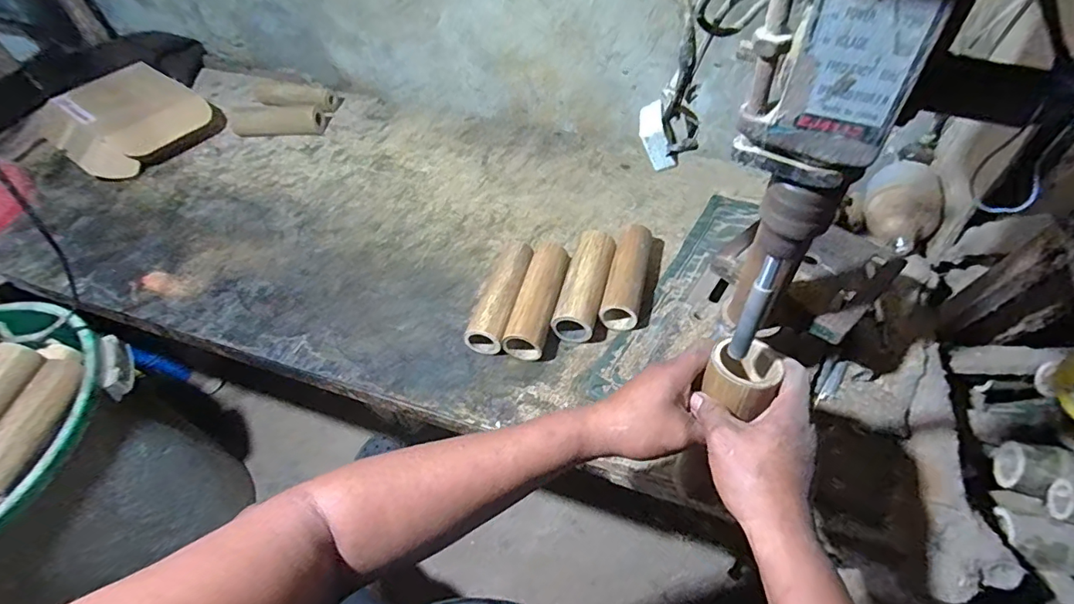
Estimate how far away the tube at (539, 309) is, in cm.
71.2
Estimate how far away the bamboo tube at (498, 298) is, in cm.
72.5
